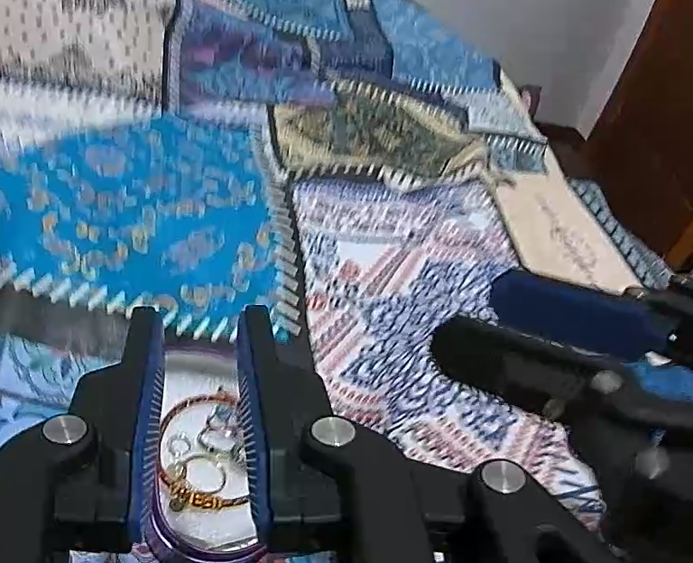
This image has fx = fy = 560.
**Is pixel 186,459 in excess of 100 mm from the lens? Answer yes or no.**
yes

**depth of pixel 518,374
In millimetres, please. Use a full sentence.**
From the look of it, pixel 518,374 is 129 mm from the camera.

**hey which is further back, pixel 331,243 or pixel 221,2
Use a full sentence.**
Looking at pixel 331,243 and pixel 221,2, the one further back is pixel 221,2.

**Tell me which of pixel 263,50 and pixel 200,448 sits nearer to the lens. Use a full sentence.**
Of pixel 263,50 and pixel 200,448, the camera is closer to pixel 200,448.

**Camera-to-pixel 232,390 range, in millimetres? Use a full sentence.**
The camera is separated from pixel 232,390 by 252 mm.

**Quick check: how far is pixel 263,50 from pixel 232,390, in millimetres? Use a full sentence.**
From pixel 263,50 to pixel 232,390 it is 540 mm.

